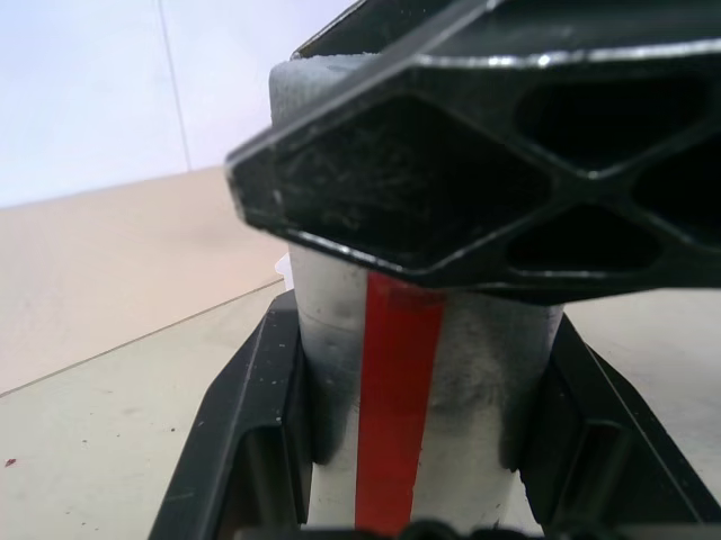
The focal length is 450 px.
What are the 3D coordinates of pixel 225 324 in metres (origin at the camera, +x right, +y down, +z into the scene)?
(-0.094, 0.036, 0.304)

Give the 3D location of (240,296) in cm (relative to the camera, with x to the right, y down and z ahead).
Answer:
(-9.3, 1.9, 33.9)

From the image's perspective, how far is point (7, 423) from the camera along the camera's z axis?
21.8 centimetres

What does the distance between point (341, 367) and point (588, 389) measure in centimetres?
3.6

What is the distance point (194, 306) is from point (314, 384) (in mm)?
280

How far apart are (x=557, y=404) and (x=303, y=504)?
0.041 m

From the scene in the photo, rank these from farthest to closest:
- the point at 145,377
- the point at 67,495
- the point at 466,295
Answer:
the point at 145,377 → the point at 67,495 → the point at 466,295

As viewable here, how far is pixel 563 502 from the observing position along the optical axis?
0.065 meters

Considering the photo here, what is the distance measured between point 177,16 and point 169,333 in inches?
20.85

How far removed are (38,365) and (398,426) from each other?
28.3 centimetres

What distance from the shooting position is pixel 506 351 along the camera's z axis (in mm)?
60

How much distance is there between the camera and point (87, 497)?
181 mm

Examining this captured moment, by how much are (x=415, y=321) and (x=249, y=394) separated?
26 mm

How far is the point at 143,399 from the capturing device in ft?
0.769

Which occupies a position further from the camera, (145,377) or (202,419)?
(145,377)

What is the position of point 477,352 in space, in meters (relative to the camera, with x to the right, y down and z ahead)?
(0.015, 0.011, 0.059)

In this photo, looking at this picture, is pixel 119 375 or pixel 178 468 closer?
pixel 178 468

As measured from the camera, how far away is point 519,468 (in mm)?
77

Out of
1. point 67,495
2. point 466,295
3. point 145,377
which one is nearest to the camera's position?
point 466,295

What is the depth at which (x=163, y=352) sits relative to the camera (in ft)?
0.899

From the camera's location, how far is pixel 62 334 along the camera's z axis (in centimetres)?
29.0

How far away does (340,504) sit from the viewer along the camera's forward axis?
7.8 cm

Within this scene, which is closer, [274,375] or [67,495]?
[274,375]
